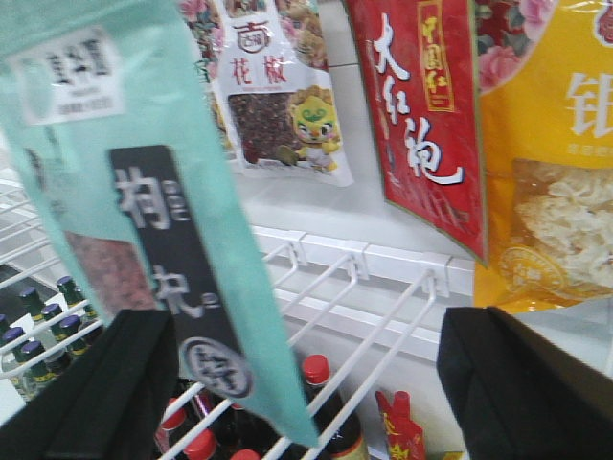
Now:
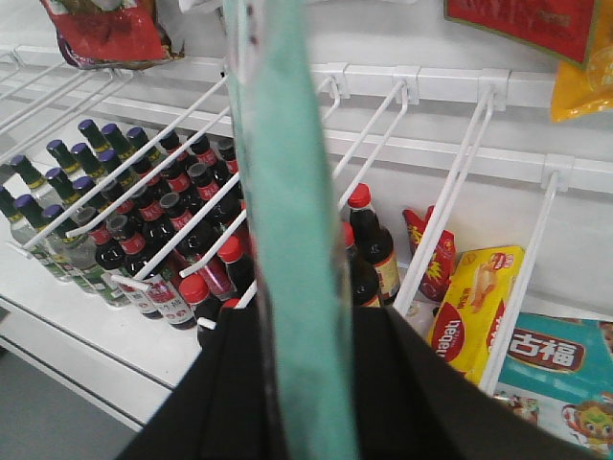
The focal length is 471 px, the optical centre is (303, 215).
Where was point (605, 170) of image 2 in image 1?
hidden
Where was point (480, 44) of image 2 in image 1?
[421, 228]
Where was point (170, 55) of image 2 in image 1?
hidden
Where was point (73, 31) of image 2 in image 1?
hidden
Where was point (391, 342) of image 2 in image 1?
on the gripper
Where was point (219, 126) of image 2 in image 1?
hidden
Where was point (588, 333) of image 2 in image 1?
out of view
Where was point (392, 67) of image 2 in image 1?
[344, 241]
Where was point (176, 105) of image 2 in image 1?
hidden
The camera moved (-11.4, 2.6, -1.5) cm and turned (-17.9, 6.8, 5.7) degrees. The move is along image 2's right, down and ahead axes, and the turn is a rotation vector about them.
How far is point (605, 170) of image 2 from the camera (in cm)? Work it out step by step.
Same point in image 1: hidden, so can't triangulate
Estimated depth ≈ 45.7 cm
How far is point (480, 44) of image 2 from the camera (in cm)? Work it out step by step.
Same point in image 1: (421, 228)
Lens distortion: small
Without the rotation = (421, 228) rotated by (17.9, -6.8, -5.7) degrees = (360, 69)
Disparity in x = 360 - 480 = -120 px
Pixels from centre = 360 - 303 = 57 px
Depth = (focal length · move right - pixels from centre · move ahead) / disparity = (471 · (-11.4) - 57 · (-1.5)) / (-120) = (-5369.4 - (-85.5)) / (-120) = -5283.9 / (-120) = 44.0 cm
